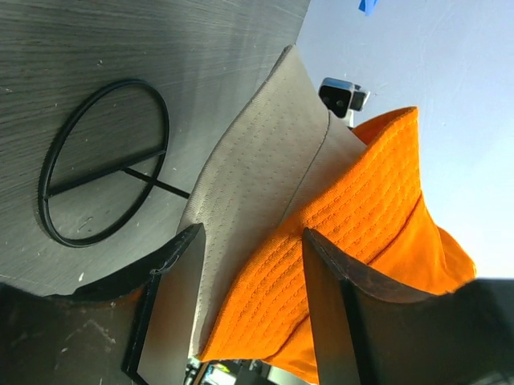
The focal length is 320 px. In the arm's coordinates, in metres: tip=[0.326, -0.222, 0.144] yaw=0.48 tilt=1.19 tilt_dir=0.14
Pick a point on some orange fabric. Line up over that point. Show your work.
Orange fabric: at (373, 214)
Spot straight below the gripper: (25, 132)
Offset right in the image ≈ 0.036 m
Offset up in the image ≈ -0.012 m
Image right, in the arm's axes = (cos(yaw), sin(yaw)) = (cos(0.48), sin(0.48)) = (0.887, 0.462)
Image up, in the arm's axes = (-sin(yaw), cos(yaw)) = (-0.462, 0.887)
Move = offset right * image right + offset up * image up = 0.036 * (0.887, 0.462) + (-0.012) * (-0.462, 0.887) = (0.037, 0.006) m
New position = tip + move = (0.326, -0.222) + (0.037, 0.006) = (0.363, -0.216) m
Distance to move = sqrt(0.037^2 + 0.006^2) = 0.037 m
Already lined up (within 0.02 m)? 0.037 >= 0.02, so no
